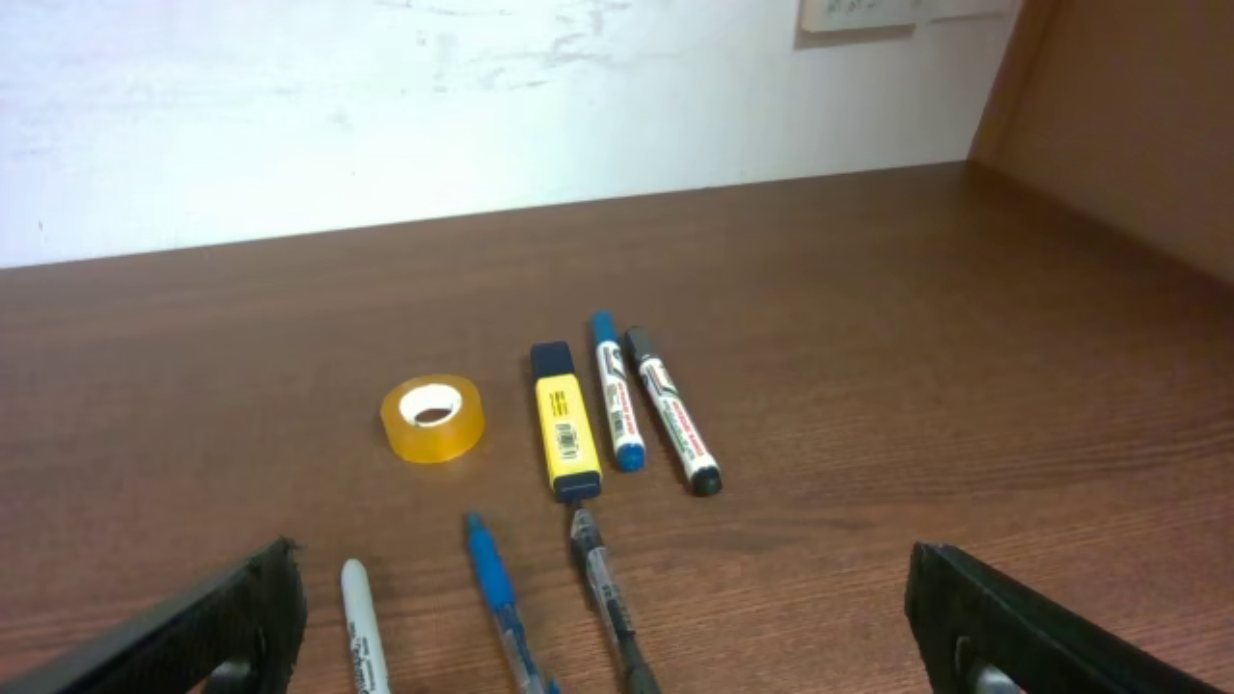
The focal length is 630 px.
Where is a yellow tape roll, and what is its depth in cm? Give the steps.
Position in the image: (430, 407)
Edges: (388, 433), (480, 403)
Size in pixels = √((480 - 388)² + (433 - 403)²) = 97 px
Real size ≈ 5.0 cm
Distance from the camera = focal length × real size / size in pixels = 630 × 5.0 / 97 = 32.5 cm
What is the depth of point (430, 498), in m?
0.32
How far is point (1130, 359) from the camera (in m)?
0.39
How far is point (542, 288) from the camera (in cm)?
48.3
